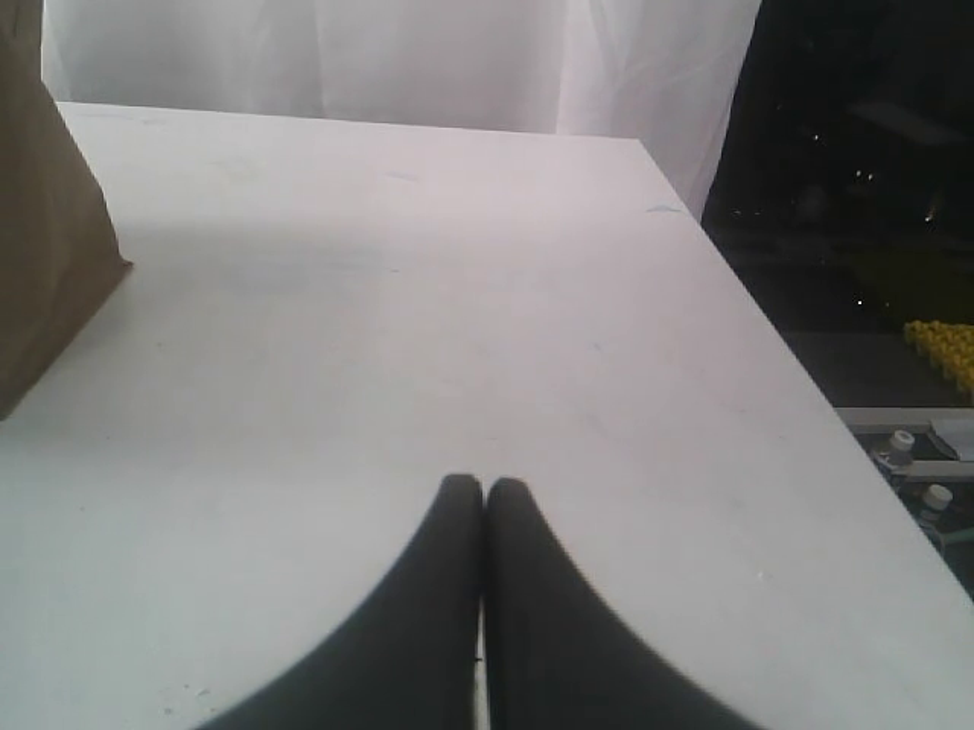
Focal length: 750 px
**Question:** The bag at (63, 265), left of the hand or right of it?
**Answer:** Left

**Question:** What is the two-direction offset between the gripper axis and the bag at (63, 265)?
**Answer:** Left: 21.7 centimetres, down: 3.4 centimetres

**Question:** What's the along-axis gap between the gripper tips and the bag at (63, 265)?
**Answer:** Roughly 28.4 centimetres

